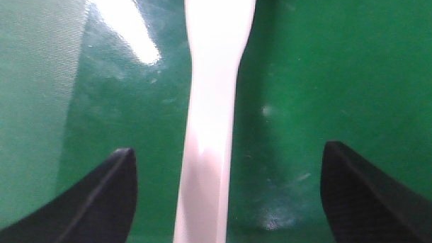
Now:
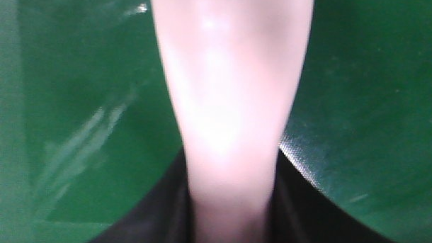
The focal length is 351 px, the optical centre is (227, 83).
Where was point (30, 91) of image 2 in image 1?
[73, 89]
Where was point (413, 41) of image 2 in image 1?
[322, 55]
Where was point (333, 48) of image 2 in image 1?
[272, 60]
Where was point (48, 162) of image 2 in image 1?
[74, 147]
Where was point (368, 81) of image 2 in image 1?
[298, 83]
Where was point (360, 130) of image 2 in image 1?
[297, 120]
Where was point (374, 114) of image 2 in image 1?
[305, 108]
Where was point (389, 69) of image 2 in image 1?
[310, 75]
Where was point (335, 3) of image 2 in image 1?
[270, 31]
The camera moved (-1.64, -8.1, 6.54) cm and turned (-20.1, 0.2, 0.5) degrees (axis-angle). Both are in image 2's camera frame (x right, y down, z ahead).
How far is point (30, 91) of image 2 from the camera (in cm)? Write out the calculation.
Same point in image 1: (73, 89)
Lens distortion: small
Without the rotation = (73, 89) rotated by (20.1, -0.2, -0.5) degrees = (62, -37)
Shift in y = -37 - 91 = -128 px
Pixels from centre = -37 - 83 = -120 px
Depth = (focal length * move down - pixels from centre * move ahead) / shift = (351 * (-8.1) - (-120) * 6.54) / (-128) = (-2843.1 - (-784.8)) / (-128) = -2058.3 / (-128) = 16.1 cm
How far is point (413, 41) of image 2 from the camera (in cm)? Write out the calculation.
Same point in image 1: (322, 55)
Lens distortion: small
Without the rotation = (322, 55) rotated by (20.1, -0.2, -0.5) degrees = (329, -79)
Shift in y = -79 - 41 = -120 px
Pixels from centre = -79 - 83 = -162 px
Depth = (focal length * move down - pixels from centre * move ahead) / shift = (351 * (-8.1) - (-162) * 6.54) / (-120) = (-2843.1 - (-1059.48)) / (-120) = -1783.62 / (-120) = 14.9 cm
